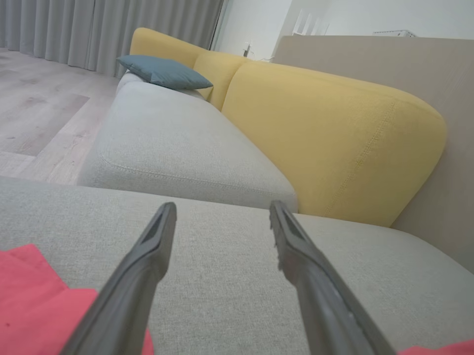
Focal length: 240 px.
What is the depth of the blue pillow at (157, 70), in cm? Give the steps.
Real span: about 65.5 cm
Edges: (117, 59), (212, 85)
Span in the image = sqrt((212 - 117)^2 + (85 - 59)^2) = 98 px
Distance = focal length * real span / span in the image = 240 * 65.5 / 98 = 160.4 cm
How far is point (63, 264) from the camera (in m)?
0.213
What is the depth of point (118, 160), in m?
0.510
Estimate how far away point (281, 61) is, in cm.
161.1
